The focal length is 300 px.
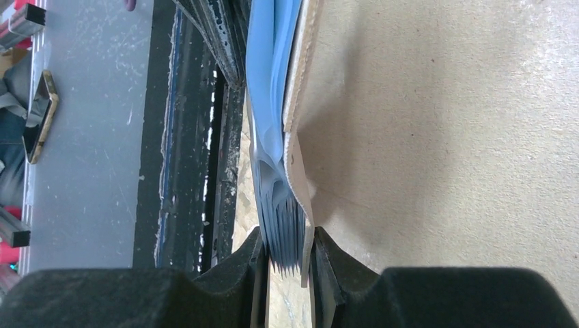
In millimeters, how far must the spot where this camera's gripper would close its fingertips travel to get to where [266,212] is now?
35

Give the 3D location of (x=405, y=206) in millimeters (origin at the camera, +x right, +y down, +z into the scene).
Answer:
(61, 22, 163)

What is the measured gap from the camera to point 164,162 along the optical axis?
0.972ft

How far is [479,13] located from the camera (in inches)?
5.69

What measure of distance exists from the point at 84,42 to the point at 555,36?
54.4 cm

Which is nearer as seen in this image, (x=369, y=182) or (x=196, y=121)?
(x=369, y=182)

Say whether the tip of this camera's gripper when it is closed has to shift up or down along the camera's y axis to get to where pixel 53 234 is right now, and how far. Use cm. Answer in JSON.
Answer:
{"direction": "down", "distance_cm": 7.4}

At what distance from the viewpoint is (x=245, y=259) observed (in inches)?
3.76

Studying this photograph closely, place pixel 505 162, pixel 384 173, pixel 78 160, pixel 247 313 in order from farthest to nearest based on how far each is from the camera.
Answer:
1. pixel 78 160
2. pixel 384 173
3. pixel 505 162
4. pixel 247 313

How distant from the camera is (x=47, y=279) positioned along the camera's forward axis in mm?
33

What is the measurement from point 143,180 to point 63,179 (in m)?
0.254

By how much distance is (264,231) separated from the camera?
0.398ft

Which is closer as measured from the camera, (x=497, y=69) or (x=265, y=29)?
(x=265, y=29)

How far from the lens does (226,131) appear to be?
0.256m

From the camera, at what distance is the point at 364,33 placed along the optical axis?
181 mm

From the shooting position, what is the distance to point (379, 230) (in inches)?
6.76

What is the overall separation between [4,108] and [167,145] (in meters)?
0.875

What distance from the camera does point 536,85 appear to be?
13.1 cm

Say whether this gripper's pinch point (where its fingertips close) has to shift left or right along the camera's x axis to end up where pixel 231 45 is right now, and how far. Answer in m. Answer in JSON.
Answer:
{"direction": "left", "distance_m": 0.021}

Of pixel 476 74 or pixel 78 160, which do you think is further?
pixel 78 160

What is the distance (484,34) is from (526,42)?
0.018 meters

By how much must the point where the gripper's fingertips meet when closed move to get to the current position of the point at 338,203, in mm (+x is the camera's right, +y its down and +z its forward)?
(30, -13, 42)

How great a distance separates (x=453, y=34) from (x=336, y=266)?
0.136 metres

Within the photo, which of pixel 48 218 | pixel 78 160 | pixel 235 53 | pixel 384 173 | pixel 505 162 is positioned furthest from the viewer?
pixel 48 218

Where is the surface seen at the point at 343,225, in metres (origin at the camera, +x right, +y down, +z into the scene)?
(0.030, 0.036, 0.186)

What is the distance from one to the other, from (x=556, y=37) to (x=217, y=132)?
227 millimetres

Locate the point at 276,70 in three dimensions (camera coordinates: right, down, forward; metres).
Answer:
(-0.006, -0.030, 0.093)
